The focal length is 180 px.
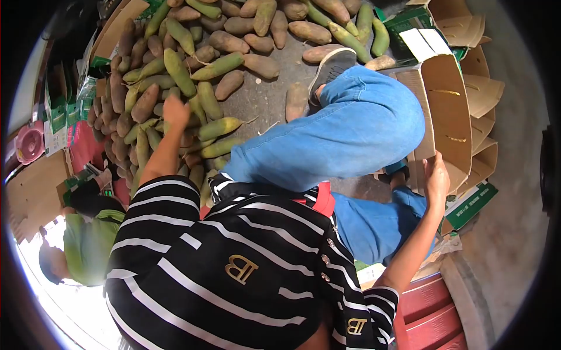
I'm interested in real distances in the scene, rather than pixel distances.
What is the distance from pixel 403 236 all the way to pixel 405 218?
5.7 centimetres

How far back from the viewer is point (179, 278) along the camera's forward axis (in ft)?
0.377

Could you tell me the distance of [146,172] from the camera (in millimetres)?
262

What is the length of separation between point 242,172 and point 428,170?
411 mm

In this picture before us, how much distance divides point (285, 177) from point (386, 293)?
0.316 m

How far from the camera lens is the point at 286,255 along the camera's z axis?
0.199 m

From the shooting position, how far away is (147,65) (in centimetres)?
41.7

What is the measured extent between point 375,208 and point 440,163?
215mm

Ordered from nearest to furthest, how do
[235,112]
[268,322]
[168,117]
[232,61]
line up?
[268,322], [168,117], [232,61], [235,112]

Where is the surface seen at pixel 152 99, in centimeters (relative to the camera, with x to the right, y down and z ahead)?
(-44.9, -25.5, 47.7)

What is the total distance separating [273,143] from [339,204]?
26.3 centimetres

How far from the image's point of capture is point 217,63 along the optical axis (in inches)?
19.66

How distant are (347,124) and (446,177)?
0.940ft

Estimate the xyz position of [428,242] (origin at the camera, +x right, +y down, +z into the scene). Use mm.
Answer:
(316, 152, 259)

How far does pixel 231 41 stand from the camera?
0.483 metres

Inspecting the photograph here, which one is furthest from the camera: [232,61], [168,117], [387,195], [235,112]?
[387,195]

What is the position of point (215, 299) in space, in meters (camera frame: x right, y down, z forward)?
(-0.056, 0.112, 0.120)

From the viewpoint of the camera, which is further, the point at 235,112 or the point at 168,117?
the point at 235,112

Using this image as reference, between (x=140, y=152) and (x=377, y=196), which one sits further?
(x=377, y=196)

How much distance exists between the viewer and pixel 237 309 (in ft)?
0.402

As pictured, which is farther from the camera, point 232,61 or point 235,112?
point 235,112

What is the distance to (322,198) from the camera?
13.70 inches

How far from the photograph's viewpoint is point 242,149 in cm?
36.9
